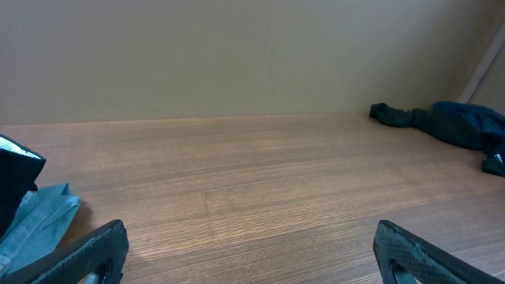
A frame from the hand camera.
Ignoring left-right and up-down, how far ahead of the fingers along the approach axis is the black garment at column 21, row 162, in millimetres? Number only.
95
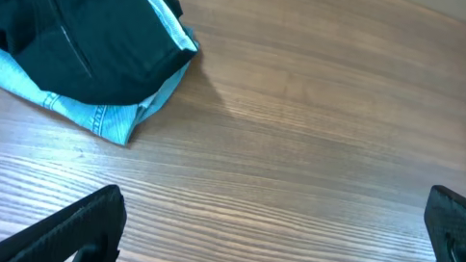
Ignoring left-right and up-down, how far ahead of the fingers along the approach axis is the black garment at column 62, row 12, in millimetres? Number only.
277
